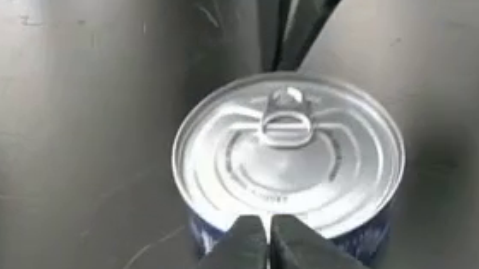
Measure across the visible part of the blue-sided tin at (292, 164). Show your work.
Actual size ≈ 8.2 cm
Edges: (173, 159), (402, 169)
Apparent size = √((402 - 173)² + (169 - 159)²) = 229 px
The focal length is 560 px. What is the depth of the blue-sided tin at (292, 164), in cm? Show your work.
Depth = focal length × actual size / apparent size = 560 × 8.2 / 229 = 20.1 cm
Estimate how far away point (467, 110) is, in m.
0.257
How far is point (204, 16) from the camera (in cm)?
33.2
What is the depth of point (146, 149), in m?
0.261
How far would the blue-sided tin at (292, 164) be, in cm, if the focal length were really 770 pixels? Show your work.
Depth = focal length × actual size / apparent size = 770 × 8.2 / 229 = 27.6 cm
